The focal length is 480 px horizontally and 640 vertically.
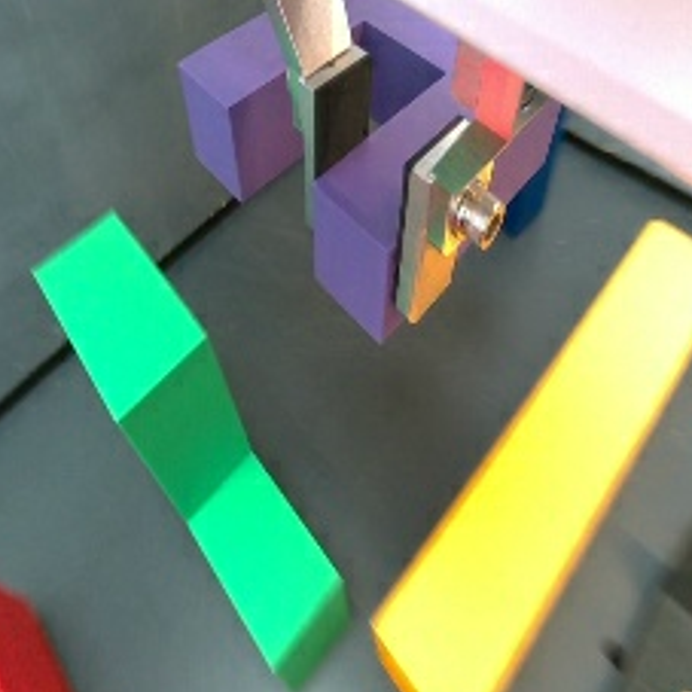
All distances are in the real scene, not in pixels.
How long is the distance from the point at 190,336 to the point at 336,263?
5.3 cm

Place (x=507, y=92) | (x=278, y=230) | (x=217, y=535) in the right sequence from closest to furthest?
(x=507, y=92) < (x=217, y=535) < (x=278, y=230)

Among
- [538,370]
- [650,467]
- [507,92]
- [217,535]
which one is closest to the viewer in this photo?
[507,92]

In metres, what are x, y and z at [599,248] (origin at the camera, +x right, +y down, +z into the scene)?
(0.147, -0.042, 0.275)

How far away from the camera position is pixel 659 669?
0.568ft

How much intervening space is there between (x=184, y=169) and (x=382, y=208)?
0.609 feet

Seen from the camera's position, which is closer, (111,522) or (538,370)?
(111,522)

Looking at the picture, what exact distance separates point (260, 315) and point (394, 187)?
135 millimetres

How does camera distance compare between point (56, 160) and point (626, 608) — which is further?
point (56, 160)

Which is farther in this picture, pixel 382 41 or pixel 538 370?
pixel 538 370

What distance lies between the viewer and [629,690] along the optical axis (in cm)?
17.1

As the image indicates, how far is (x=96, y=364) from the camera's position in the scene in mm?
136

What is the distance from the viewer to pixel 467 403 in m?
0.24

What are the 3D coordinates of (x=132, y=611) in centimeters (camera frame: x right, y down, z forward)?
(-9.1, 8.5, 20.2)

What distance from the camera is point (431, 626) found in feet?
0.52

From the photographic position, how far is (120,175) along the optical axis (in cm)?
27.3

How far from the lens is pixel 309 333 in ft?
0.86

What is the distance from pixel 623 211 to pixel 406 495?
192mm

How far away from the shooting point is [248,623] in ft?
0.51

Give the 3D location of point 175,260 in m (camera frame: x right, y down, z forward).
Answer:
(-0.106, -0.040, 0.295)

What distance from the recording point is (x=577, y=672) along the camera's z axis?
180 millimetres

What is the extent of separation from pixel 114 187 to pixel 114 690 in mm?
195

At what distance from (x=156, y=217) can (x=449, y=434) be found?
0.634 ft
